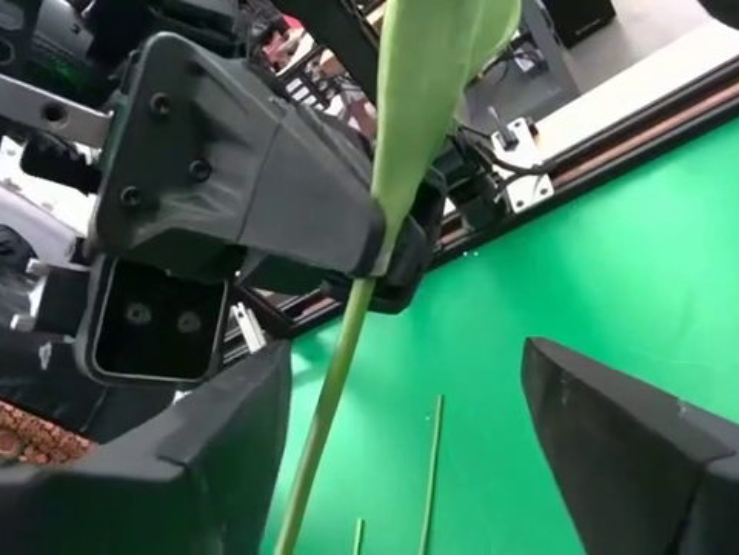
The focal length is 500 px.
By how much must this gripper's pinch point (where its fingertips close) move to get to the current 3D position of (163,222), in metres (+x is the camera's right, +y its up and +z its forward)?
(-0.064, 0.033, 0.025)

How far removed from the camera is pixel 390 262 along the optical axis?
11.5 cm

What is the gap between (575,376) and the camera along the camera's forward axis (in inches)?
3.31

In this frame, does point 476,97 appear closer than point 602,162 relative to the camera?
No

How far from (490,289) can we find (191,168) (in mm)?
498

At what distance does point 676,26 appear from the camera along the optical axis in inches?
78.38

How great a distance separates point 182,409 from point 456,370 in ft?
1.653

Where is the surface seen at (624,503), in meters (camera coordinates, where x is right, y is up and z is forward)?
(0.037, -0.033, 0.073)

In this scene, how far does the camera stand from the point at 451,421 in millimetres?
515

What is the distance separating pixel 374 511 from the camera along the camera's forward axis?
511 mm

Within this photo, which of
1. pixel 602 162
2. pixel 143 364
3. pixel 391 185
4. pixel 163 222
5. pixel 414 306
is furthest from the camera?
pixel 414 306

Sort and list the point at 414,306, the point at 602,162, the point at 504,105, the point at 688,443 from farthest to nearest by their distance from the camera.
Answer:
the point at 504,105 > the point at 414,306 > the point at 602,162 > the point at 688,443

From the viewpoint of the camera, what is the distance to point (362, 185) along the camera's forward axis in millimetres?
110

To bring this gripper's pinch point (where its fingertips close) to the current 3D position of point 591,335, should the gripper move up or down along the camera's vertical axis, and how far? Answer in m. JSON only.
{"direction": "down", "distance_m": 0.036}

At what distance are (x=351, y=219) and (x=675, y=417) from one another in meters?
0.067

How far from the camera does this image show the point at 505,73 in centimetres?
231.1

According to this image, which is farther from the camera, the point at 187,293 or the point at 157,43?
the point at 187,293

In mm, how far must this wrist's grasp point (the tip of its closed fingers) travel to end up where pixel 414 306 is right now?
553

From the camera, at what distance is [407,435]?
1.775ft

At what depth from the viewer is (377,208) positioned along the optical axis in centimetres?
10.6

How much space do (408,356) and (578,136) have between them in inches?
14.04

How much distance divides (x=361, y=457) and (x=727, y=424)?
53.4 centimetres

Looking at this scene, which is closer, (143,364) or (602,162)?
(143,364)

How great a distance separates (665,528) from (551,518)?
38.5cm

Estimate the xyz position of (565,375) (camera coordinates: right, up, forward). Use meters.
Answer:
(0.034, -0.017, 0.087)

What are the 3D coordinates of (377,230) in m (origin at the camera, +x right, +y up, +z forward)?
(0.002, 0.010, 0.105)

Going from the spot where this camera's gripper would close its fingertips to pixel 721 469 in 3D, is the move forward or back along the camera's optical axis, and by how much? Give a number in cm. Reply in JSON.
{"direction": "back", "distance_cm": 5.3}
